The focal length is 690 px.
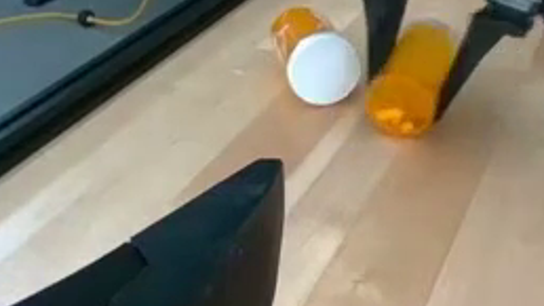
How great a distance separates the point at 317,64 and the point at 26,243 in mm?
178

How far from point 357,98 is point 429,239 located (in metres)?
0.133

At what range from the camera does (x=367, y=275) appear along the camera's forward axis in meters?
0.303

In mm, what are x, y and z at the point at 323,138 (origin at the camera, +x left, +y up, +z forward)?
(-30, 9, 391)

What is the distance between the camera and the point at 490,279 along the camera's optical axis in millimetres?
293

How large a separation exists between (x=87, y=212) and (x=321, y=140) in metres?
0.128

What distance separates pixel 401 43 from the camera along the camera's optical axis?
39.7 cm

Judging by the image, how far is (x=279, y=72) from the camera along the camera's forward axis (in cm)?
46.0

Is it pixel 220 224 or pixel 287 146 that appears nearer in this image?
pixel 220 224

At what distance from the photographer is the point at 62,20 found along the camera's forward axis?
2.528 m

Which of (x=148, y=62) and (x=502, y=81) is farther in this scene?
(x=148, y=62)

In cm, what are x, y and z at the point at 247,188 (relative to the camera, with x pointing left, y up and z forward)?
(0.3, -0.5, 9.6)

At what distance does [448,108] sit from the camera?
40.3 centimetres

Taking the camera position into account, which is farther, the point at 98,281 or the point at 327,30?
the point at 327,30

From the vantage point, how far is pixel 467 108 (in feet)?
1.316

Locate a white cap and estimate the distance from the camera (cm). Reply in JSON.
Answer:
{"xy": [317, 58], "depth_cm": 40.1}

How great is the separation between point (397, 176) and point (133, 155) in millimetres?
147

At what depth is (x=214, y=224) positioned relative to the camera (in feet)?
0.275
